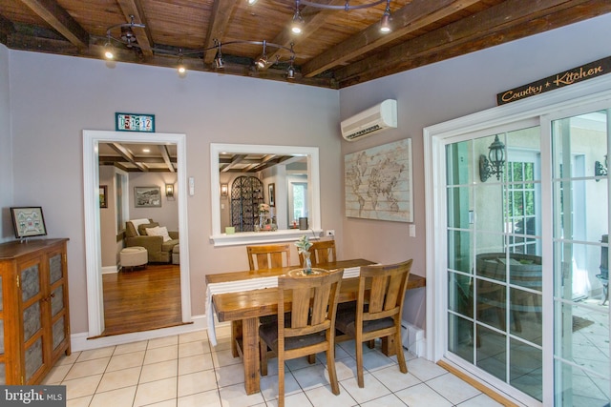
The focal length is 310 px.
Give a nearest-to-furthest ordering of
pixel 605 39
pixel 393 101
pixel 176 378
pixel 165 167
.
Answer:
pixel 605 39 < pixel 176 378 < pixel 393 101 < pixel 165 167

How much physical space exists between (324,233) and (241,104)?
1.87 meters

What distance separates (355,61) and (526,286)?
2.72 m

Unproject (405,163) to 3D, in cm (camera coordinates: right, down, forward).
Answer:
(94, -38, 294)

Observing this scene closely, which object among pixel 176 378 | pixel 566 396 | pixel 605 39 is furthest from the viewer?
pixel 176 378

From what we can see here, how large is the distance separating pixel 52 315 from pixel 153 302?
1744 mm

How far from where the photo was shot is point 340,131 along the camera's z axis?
13.2 ft

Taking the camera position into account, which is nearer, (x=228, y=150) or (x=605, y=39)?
(x=605, y=39)

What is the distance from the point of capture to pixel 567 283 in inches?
74.8

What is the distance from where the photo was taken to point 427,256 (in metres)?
2.76

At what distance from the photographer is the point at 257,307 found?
2.19 metres

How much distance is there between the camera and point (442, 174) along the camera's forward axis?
271 cm

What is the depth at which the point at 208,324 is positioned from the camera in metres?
2.50

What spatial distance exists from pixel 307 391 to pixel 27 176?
10.3 ft

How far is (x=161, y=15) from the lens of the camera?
101 inches

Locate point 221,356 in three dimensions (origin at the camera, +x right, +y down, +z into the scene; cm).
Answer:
(-78, 143, 290)

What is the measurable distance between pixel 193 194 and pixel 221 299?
148cm

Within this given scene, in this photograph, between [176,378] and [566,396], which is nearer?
[566,396]

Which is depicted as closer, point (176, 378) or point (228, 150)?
point (176, 378)

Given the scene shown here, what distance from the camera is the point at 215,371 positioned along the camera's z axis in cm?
265

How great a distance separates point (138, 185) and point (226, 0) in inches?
296

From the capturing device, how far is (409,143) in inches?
114

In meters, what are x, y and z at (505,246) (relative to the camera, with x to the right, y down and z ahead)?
(1.45, 0.31, 2.26)
